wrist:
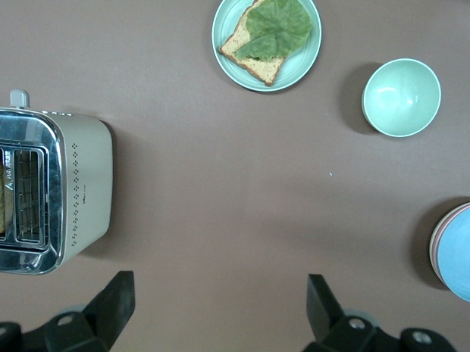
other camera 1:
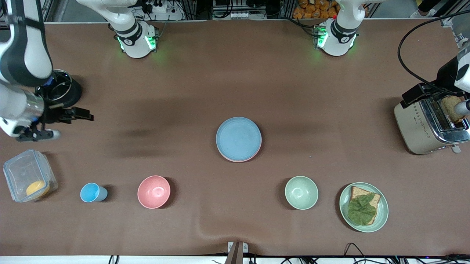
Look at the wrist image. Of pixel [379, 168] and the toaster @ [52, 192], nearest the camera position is the toaster @ [52, 192].
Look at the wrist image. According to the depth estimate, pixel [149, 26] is 56.0 cm from the camera.
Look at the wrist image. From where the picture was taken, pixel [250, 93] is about 56.9 cm away.
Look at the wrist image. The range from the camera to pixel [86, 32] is 56.6 cm.
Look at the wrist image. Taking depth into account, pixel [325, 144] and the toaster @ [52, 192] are 47.7 cm apart.
